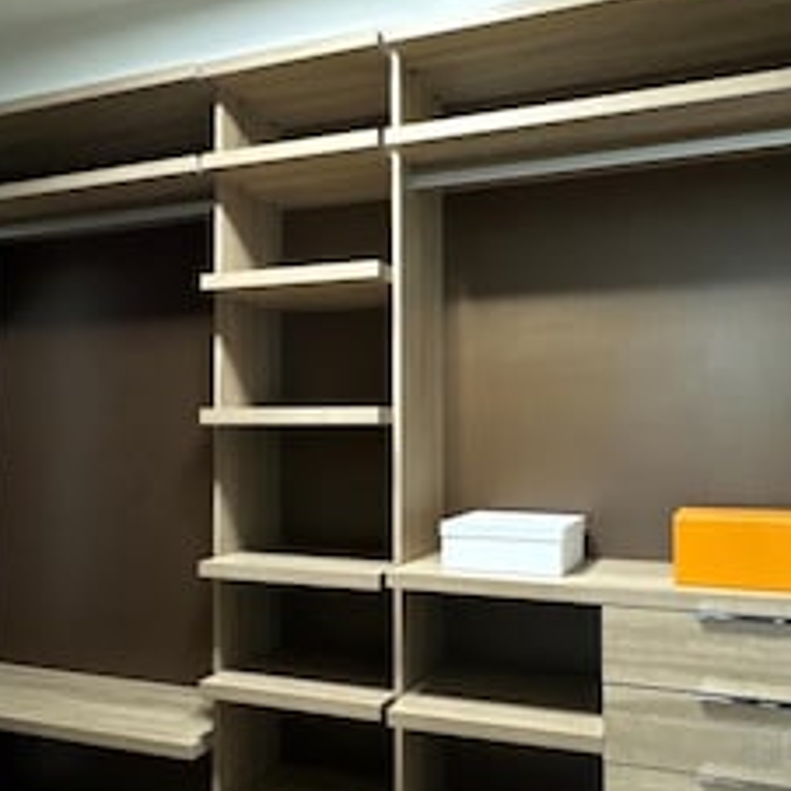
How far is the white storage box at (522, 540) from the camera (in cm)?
177.2
